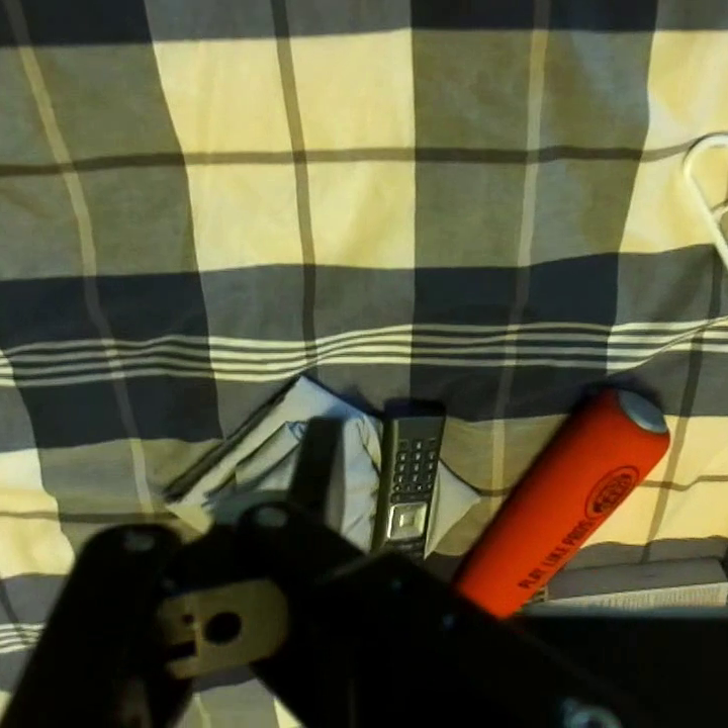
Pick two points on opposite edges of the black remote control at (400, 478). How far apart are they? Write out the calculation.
Real size ≈ 4.9 cm
Opposite edges: (380, 476), (436, 484)
Size in the image = √((436 − 380)² + (484 − 476)²) = 57 px
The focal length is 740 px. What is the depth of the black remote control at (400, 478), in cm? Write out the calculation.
Distance from the camera = focal length × real size ÷ size in the image = 740 × 4.9 ÷ 57 = 63.6 cm
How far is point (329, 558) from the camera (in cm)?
10.2
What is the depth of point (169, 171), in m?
0.500
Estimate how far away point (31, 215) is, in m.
0.513
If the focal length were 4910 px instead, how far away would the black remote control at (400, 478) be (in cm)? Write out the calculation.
Distance from the camera = focal length × real size ÷ size in the image = 4910 × 4.9 ÷ 57 = 422.1 cm
